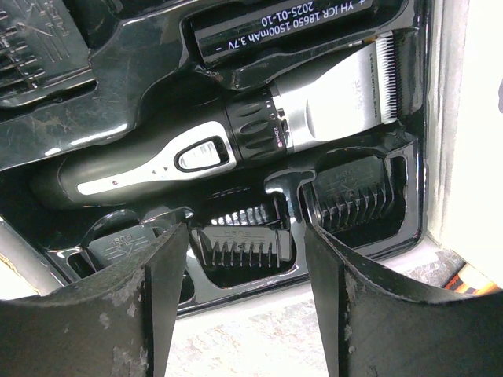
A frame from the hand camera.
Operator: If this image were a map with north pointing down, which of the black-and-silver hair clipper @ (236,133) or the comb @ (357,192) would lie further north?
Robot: the comb
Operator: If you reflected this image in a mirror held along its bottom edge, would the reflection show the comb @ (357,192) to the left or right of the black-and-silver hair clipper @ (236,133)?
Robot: right
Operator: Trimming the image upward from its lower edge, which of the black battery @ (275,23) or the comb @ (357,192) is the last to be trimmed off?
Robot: the black battery
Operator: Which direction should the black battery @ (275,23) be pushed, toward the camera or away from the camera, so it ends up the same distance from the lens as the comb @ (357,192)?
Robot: away from the camera
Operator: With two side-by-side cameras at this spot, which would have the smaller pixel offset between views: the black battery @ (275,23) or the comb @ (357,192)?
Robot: the comb
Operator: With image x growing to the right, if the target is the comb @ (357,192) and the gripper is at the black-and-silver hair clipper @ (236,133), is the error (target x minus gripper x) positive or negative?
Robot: positive
